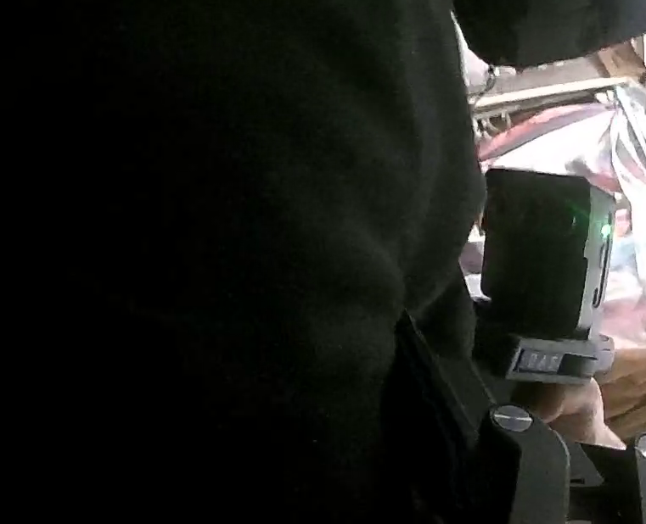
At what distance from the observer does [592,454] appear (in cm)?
8.3

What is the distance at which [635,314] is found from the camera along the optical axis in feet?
5.377

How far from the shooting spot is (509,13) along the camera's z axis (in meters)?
0.524

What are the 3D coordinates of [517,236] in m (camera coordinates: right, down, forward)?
(0.094, -0.010, 0.240)

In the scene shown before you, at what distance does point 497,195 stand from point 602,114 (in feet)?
7.617

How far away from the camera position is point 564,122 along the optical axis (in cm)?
186.9

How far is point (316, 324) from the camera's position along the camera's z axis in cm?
8.3

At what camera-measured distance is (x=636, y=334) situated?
1567 mm

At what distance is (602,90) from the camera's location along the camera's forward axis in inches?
85.04

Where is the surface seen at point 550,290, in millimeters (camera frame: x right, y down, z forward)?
(105, 16, 225)

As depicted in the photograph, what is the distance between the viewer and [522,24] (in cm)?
52.2

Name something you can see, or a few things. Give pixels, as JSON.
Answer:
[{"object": "green light", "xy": [605, 231]}]

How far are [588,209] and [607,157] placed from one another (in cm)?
221.5

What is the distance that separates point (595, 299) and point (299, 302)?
213 millimetres
